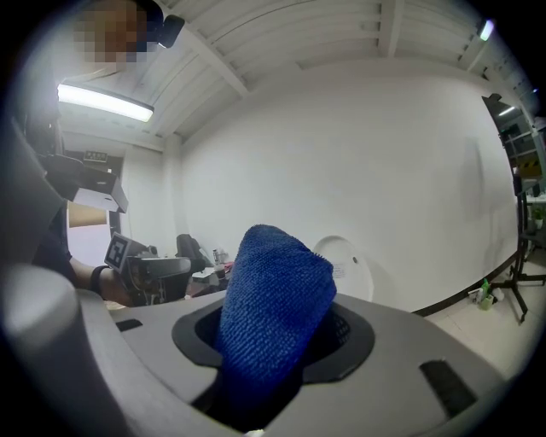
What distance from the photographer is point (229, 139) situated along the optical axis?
4.373 feet

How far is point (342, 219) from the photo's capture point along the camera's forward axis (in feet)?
2.93

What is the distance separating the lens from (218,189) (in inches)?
54.21

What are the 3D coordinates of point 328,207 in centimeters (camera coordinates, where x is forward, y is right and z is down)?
(93.4, 41.1, -6.9)

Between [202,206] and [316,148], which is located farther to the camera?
[202,206]

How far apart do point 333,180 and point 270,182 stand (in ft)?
1.74

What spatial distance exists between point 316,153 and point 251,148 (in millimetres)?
652

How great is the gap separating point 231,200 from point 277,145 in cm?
70.5

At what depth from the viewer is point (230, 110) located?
135.4 cm

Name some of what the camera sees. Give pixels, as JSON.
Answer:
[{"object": "blue cloth", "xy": [273, 307]}]

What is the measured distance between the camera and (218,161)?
1.39m

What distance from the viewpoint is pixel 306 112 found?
38.99 inches

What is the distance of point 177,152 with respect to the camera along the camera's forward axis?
1.69 metres

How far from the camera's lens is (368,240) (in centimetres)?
81.9

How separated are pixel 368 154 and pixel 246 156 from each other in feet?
3.65

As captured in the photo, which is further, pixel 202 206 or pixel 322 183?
pixel 202 206

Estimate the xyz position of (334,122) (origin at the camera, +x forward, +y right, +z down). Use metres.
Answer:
(0.905, 0.526, -0.816)

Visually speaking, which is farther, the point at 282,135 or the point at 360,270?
the point at 282,135
